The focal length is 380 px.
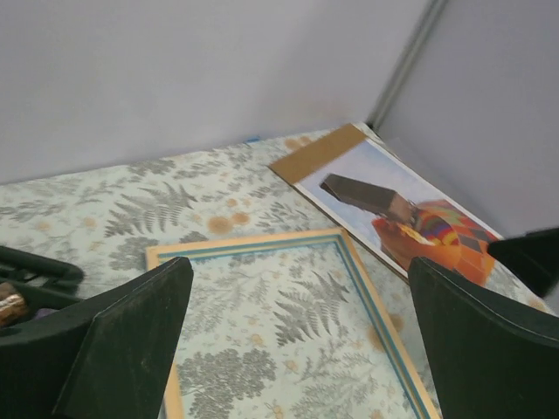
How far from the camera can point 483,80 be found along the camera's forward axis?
0.76 m

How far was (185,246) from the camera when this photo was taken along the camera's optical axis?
1.885ft

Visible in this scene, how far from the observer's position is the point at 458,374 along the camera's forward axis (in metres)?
0.10

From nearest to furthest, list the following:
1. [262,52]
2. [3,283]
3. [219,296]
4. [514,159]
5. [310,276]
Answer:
1. [3,283]
2. [219,296]
3. [310,276]
4. [262,52]
5. [514,159]

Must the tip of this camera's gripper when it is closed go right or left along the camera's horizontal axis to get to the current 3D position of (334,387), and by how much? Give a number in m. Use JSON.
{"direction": "right", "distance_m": 0.066}

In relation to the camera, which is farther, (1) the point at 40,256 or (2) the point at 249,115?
(2) the point at 249,115

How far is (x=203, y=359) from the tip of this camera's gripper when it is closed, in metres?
0.39

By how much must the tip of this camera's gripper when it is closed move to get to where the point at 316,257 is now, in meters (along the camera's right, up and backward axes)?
(0.055, -0.062, -0.490)

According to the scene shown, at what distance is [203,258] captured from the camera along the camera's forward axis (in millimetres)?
583

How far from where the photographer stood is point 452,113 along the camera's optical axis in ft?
2.74

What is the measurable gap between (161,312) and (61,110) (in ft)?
1.76

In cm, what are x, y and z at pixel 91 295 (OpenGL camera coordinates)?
(-24.4, -11.2, -50.5)

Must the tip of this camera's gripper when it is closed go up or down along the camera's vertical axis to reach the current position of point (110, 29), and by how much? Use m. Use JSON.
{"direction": "up", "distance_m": 0.255}

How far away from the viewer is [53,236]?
0.55 meters

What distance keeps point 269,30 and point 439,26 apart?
419 mm

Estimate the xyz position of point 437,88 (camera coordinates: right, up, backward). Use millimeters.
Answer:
(368, 282, -849)

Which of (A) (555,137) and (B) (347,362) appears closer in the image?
(B) (347,362)

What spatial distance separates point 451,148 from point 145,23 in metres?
0.69

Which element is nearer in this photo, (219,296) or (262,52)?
(219,296)

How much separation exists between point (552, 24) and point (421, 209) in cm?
41.1

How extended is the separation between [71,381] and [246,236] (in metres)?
0.56

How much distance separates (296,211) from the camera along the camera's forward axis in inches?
27.51

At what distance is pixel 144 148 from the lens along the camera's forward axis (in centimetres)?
68.0

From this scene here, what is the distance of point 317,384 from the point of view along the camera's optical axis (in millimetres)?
496

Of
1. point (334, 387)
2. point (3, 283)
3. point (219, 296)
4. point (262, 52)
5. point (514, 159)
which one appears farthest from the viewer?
point (514, 159)

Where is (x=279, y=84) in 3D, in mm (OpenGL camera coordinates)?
(1, 244, -736)

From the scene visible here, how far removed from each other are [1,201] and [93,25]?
0.28 m
